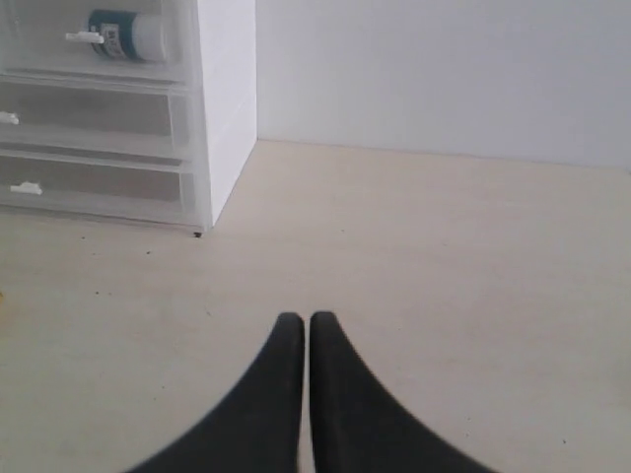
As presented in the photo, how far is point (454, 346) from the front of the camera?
0.376 m

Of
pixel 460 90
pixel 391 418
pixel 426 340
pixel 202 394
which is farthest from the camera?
pixel 460 90

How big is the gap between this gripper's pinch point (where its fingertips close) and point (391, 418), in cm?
4.8

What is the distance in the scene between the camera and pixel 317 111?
66.0 centimetres

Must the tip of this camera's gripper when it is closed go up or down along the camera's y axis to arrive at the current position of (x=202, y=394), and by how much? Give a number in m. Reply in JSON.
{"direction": "down", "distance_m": 0.089}

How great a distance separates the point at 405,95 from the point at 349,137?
0.309ft

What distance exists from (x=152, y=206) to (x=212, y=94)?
13.0 cm

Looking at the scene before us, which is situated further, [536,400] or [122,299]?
[122,299]

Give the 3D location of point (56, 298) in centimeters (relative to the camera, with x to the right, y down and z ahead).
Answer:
(-21.2, 6.8, 40.3)

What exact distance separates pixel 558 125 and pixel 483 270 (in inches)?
11.35

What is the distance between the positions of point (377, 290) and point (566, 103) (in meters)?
0.383

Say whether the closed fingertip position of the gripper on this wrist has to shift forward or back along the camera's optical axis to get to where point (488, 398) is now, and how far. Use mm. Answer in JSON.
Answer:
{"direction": "forward", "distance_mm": 216}

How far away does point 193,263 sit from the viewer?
44.9 centimetres

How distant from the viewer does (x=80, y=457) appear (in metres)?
0.290

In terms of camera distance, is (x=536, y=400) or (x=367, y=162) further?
(x=367, y=162)

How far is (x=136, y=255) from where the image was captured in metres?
0.457

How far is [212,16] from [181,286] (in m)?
0.236

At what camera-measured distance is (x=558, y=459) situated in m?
0.300

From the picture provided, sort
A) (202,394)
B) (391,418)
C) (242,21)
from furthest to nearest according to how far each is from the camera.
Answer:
(242,21) > (202,394) > (391,418)

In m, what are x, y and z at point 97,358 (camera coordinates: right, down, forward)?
(-0.156, 0.103, 0.353)

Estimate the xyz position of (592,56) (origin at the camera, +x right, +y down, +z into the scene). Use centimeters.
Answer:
(33.1, -18.9, 58.4)

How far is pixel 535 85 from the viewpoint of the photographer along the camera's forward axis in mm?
609

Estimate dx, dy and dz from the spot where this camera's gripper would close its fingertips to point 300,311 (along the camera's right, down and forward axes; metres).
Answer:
(-0.011, 0.048, 0.281)

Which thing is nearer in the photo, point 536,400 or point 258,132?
point 536,400

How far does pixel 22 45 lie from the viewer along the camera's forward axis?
41.4 cm

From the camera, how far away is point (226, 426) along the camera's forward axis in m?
0.070

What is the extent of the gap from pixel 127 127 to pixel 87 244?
0.392 ft
